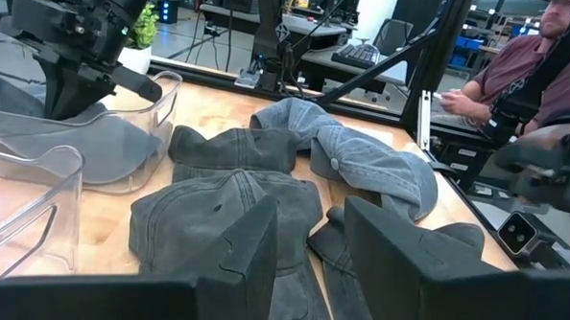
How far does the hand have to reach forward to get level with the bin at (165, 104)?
Around 289 mm forward.

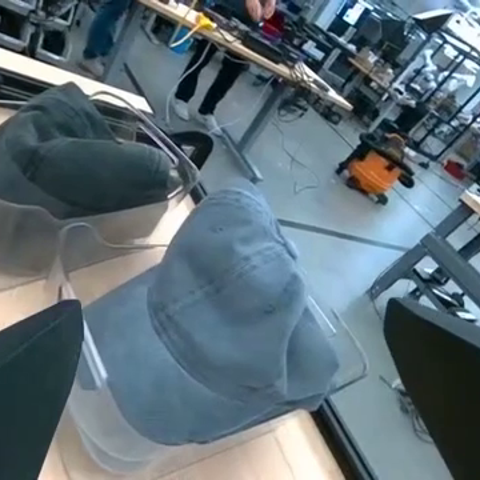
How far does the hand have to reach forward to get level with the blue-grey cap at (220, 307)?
Around 171 mm forward.

